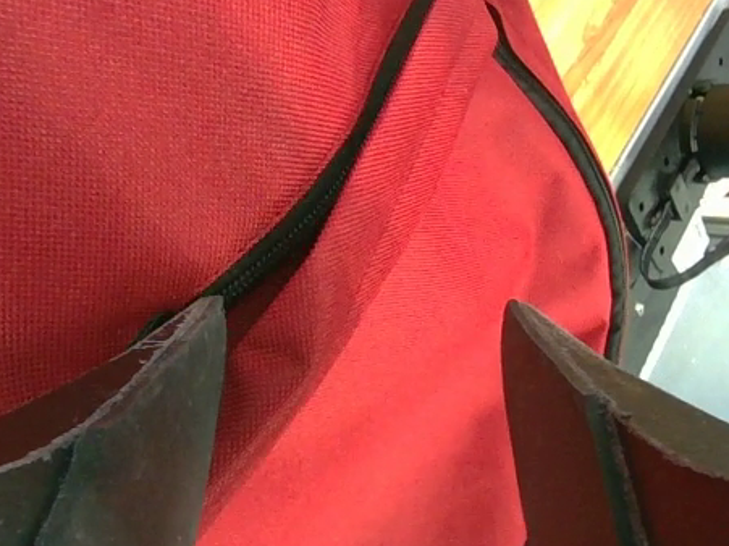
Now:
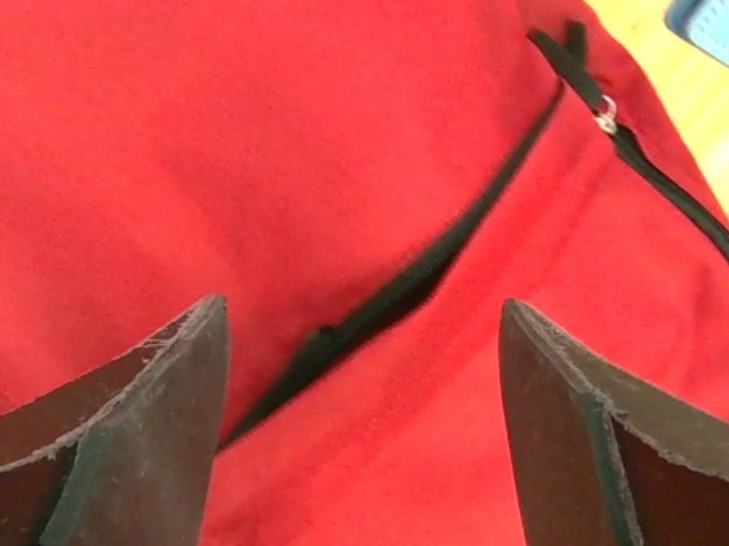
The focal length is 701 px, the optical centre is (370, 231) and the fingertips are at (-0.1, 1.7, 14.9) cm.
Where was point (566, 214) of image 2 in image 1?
[447, 124]
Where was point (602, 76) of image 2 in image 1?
out of view
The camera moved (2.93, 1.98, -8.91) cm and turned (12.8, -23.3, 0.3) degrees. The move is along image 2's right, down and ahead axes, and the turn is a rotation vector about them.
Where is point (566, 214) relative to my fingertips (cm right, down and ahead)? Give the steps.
In image 1: (447, 124)
Lens distortion: small
Corrected for the turn = (447, 124) rotated by (-12.8, 23.3, -0.3) degrees = (766, 279)
Disparity in x = 766 - 566 = 200 px
Pixels from centre = 766 - 370 = 396 px
Depth = (focal length * move right - pixels from centre * move ahead) / disparity = (701 * 2.93 - 396 * (-8.91)) / 200 = (2053.93 - (-3528.36)) / 200 = 5582.29 / 200 = 27.9 cm
Right of the camera = (x - centre x) * depth / focal length = (566 - 370) * 27.9 / 701 = 7.8 cm
Down from the camera = (y - centre y) * depth / focal length = (214 - 231) * 27.9 / 701 = -0.7 cm
From the fingertips = (right, down, depth) - fingertips = (7.8, -0.7, 27.9) - (-0.1, 1.7, 14.9) = (7.9, -2.4, 13.0) cm
Between the fingers? no
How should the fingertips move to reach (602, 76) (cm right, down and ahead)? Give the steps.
In image 1: out of view, so can't triangulate
Estimated depth ~ 34.6 cm
Right of the camera = (x - centre x) * depth / focal length = (602 - 370) * 34.6 / 701 = 11.5 cm
Down from the camera = (y - centre y) * depth / focal length = (76 - 231) * 34.6 / 701 = -7.7 cm
From the fingertips = (right, down, depth) - fingertips = (11.5, -7.7, 34.6) - (-0.1, 1.7, 14.9) = (11.6, -9.4, 19.7) cm
Between the fingers? no
